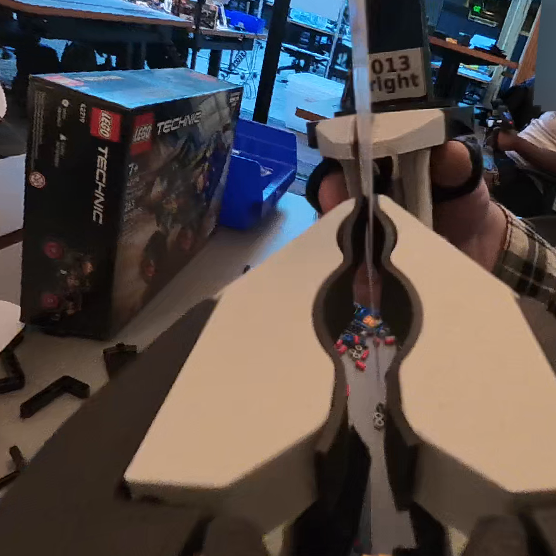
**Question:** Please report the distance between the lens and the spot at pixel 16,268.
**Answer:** ~53.5 cm

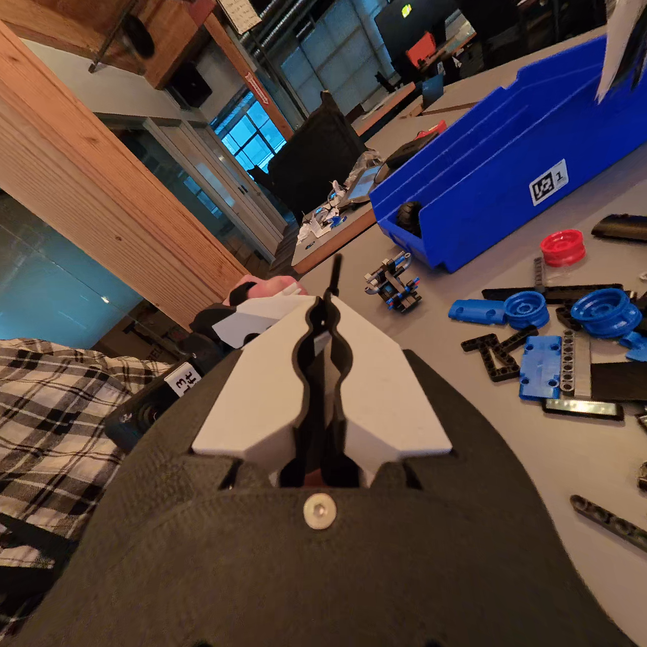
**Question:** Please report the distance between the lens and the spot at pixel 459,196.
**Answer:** ~29.3 cm

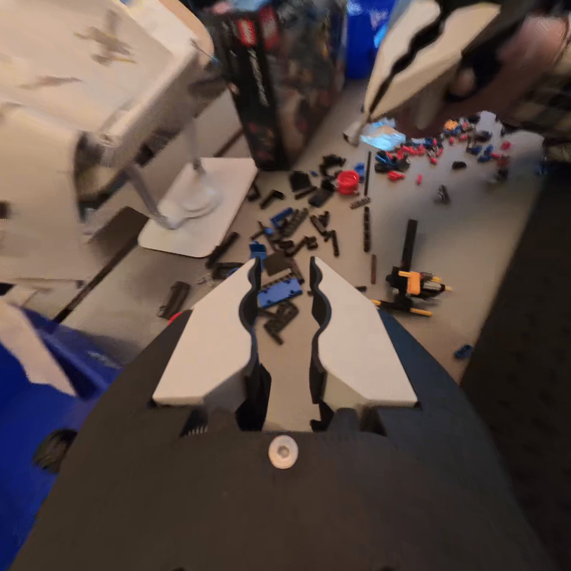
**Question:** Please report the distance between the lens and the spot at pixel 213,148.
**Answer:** ~51.7 cm

